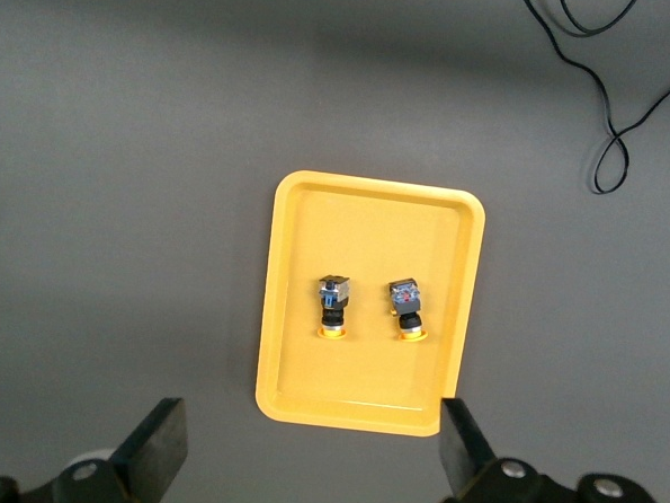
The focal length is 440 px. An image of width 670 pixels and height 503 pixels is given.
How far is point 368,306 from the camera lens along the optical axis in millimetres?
589

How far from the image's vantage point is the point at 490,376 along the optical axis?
60.4 centimetres

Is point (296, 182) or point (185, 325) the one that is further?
point (185, 325)

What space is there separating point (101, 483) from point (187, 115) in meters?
0.529

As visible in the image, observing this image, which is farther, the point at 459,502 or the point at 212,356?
the point at 212,356

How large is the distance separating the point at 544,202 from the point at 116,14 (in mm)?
594

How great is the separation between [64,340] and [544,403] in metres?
0.676

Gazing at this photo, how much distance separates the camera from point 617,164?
1.861ft

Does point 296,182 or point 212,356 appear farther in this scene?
point 212,356

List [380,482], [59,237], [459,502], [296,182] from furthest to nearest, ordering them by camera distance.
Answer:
[380,482] → [59,237] → [296,182] → [459,502]

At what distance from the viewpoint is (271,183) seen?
56.9cm

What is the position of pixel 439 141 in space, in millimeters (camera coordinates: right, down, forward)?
(134, -141, 563)

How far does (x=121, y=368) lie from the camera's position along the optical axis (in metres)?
0.600

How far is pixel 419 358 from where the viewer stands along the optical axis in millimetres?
600

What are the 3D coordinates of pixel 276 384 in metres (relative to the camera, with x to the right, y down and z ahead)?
(-0.081, 0.182, 0.596)

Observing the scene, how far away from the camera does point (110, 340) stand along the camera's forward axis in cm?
59.4

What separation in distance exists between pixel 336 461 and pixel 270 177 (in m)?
0.410

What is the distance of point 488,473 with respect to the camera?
103 millimetres

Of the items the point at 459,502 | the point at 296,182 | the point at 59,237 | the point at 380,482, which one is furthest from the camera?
the point at 380,482

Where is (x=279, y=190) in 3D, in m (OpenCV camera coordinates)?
(-0.068, -0.075, 0.536)

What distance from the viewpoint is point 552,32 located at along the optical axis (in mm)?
546

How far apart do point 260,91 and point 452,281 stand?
35.0cm

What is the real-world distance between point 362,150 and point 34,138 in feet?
1.393
